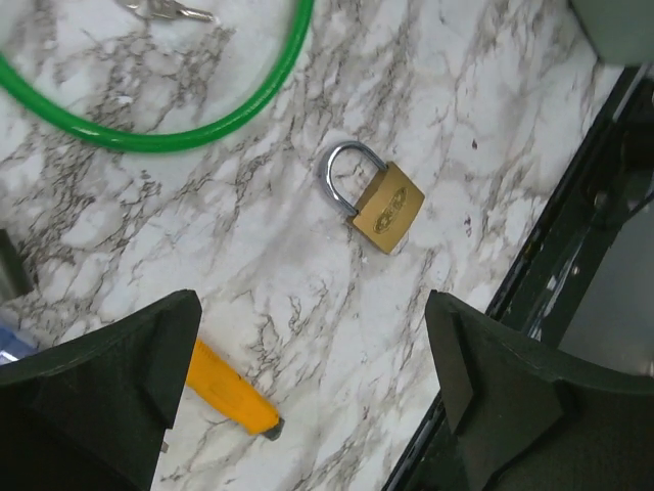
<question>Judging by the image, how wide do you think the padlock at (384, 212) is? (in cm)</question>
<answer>6 centimeters</answer>
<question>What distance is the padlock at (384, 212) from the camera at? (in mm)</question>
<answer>349 millimeters</answer>
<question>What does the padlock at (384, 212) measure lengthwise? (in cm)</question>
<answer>10 centimeters</answer>
